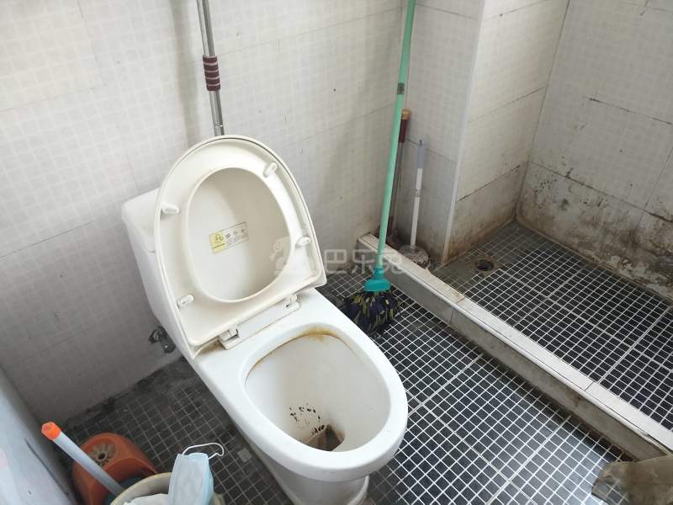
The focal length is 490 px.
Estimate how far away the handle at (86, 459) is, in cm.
104.8
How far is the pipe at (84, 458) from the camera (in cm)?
104.8
